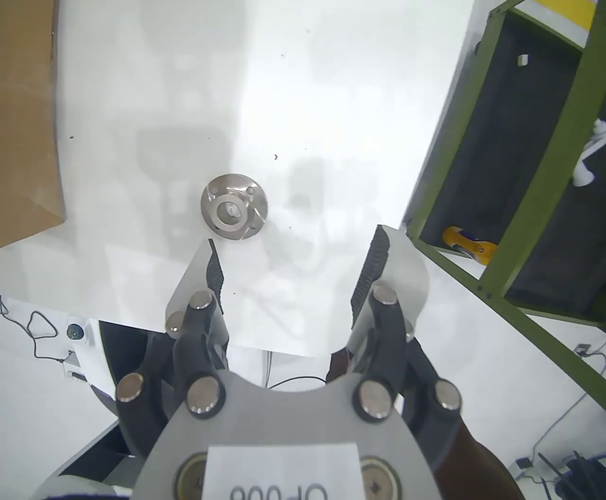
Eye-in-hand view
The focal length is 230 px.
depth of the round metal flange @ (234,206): 0.18 m
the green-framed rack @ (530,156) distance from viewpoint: 0.63 m
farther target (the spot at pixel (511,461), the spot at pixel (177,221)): the spot at pixel (511,461)
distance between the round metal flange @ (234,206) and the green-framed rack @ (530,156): 0.93 m
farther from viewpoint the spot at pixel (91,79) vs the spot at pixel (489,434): the spot at pixel (489,434)
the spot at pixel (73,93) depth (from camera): 0.16 m
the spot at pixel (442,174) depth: 0.66 m
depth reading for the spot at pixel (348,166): 0.18 m
